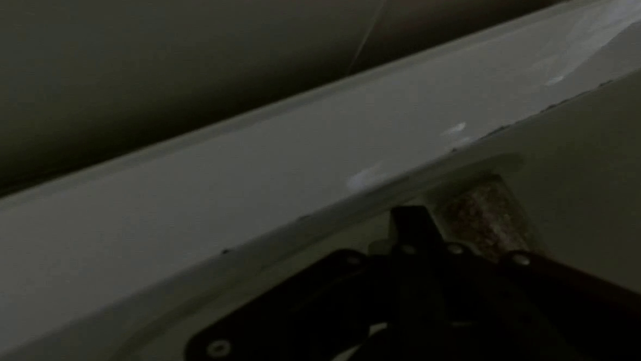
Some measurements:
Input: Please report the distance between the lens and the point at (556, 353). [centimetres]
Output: Roughly 7.4 cm
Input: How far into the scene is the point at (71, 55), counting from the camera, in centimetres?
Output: Roughly 10.6 cm
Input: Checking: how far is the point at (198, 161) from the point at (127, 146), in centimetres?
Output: Roughly 4.6 cm
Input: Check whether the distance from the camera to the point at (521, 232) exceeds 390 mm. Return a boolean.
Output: False
